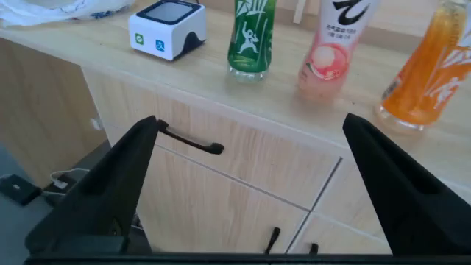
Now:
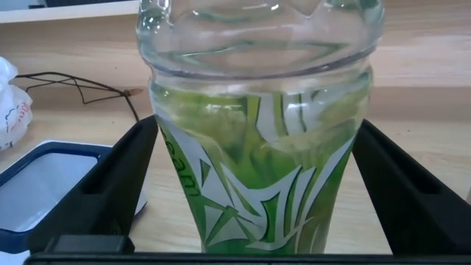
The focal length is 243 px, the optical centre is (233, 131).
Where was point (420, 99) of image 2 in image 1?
[388, 34]
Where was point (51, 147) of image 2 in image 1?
out of view
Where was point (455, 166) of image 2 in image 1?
[369, 63]
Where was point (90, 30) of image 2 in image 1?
out of view
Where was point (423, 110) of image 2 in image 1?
[383, 39]
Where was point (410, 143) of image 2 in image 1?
[357, 51]
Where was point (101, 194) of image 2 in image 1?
on the gripper
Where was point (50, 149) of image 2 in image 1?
[169, 0]
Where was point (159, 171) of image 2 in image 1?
[212, 32]
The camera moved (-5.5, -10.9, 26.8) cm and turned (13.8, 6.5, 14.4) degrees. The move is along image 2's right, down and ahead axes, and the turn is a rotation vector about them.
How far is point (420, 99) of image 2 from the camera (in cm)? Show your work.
Match in image 1: (388, 34)
Lens distortion: small
Corrected for the turn = (388, 34) rotated by (-13.8, -6.5, -14.4) degrees = (324, 73)
Disparity in x = 324 - 420 = -96 px
Pixels from centre = 324 - 233 = 91 px
Depth = (focal length × move right - pixels from centre × move ahead) / disparity = (243 × (-5.5) - 91 × 26.8) / (-96) = (-1336.5 - 2438.8) / (-96) = -3775.3 / (-96) = 39.3 cm
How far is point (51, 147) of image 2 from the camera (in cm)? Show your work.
Match in image 1: out of view, so can't triangulate
Depth ≈ 22.1 cm
